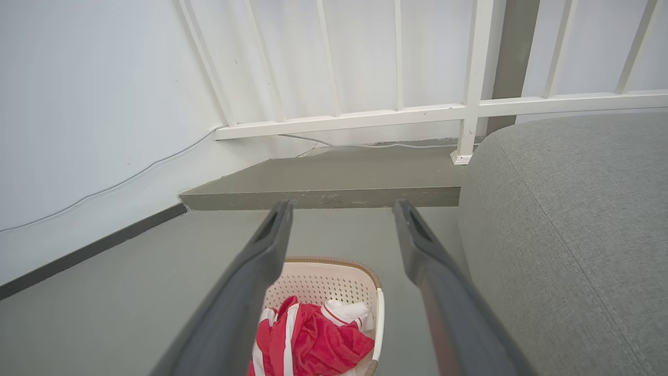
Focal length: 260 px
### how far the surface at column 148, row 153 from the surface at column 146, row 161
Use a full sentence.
The surface at column 146, row 161 lies at a distance from the surface at column 148, row 153 of about 29 mm.

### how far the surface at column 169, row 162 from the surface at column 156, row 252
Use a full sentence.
The surface at column 156, row 252 lies at a distance from the surface at column 169, row 162 of about 304 mm.

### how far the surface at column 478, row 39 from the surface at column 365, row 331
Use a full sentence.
The surface at column 365, row 331 lies at a distance from the surface at column 478, row 39 of about 734 mm.

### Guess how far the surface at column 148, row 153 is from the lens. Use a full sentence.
Seen from the camera, the surface at column 148, row 153 lies at a depth of 824 mm.

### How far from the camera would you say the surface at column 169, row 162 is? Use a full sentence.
Along the camera's viewing axis, the surface at column 169, row 162 is 872 mm out.

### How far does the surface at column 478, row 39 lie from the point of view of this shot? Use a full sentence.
The camera depth at the surface at column 478, row 39 is 641 mm.

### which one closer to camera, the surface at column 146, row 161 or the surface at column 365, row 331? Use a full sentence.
Of the surface at column 146, row 161 and the surface at column 365, row 331, the shallower in depth is the surface at column 365, row 331.

